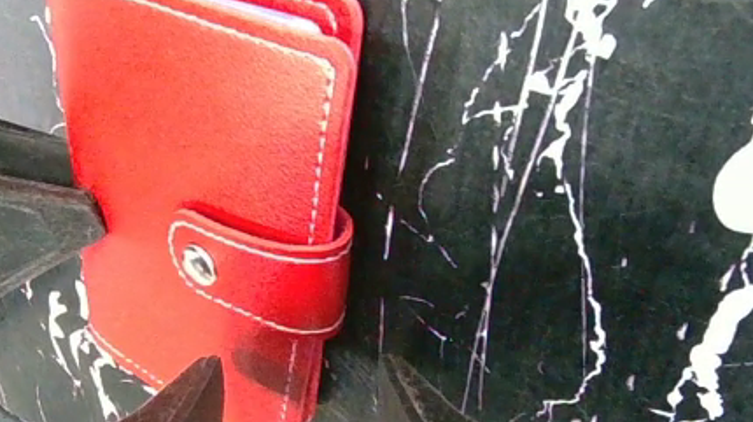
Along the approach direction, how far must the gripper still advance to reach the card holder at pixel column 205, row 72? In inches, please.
1

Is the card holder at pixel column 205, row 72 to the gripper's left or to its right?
left

